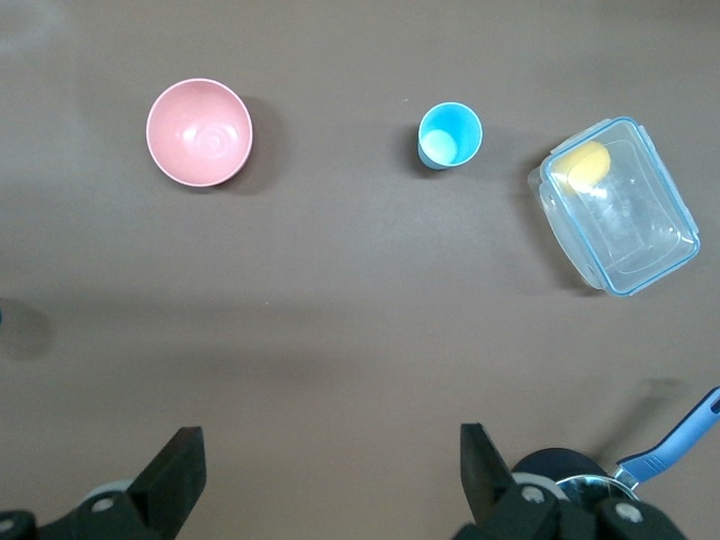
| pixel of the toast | No toast visible. |
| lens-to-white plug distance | Not in the image. |
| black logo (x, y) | No black logo visible. |
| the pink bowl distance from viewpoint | 0.578 m. |
